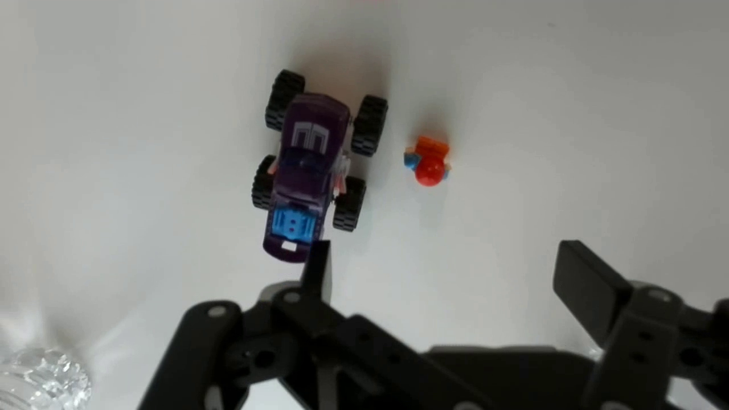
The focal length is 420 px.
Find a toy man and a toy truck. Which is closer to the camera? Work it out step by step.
Toy man: pixel (430, 163), depth ≈ 20.9 cm
Toy truck: pixel (307, 170), depth ≈ 17.9 cm
Comparison: 17.9 < 20.9
Closer: toy truck
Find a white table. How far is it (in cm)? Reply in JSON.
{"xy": [547, 102], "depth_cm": 20.2}
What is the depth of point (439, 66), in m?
0.200
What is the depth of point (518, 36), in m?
0.192
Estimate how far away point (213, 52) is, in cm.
20.7
